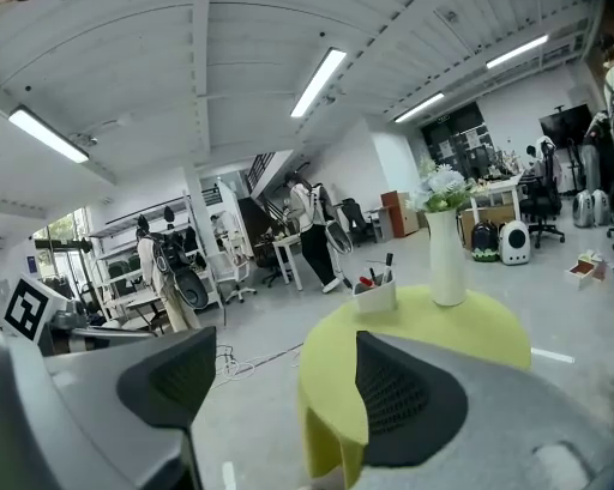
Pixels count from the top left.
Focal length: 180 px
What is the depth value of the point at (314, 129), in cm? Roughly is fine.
359 centimetres
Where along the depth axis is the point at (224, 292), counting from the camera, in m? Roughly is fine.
3.08 metres
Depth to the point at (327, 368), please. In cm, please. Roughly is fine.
33 centimetres
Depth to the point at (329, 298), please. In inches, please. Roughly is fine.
81 inches
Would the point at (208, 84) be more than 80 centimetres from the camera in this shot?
yes
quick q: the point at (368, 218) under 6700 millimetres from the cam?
yes
